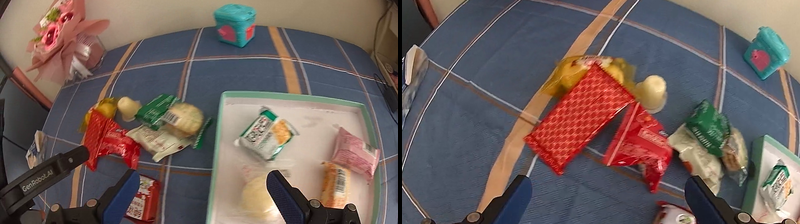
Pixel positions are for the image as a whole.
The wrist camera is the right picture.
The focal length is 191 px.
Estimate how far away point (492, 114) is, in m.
0.22
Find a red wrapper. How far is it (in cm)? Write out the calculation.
Position in the image: (640, 149)
Edges: (616, 131), (669, 162)
Size in the image = sqrt((669 - 616)**2 + (162 - 131)**2) = 61 px
True size ~ 6.0 cm
Distance from the camera = focal length * true size / size in the image = 191 * 6.0 / 61 = 18.8 cm
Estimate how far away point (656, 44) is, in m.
0.28
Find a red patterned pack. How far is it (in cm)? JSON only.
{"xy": [578, 121], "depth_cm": 19.9}
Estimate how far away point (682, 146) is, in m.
0.19
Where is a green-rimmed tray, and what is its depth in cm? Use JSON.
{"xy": [755, 158], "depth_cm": 21.0}
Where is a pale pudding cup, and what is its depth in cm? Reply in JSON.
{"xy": [653, 92], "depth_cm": 21.7}
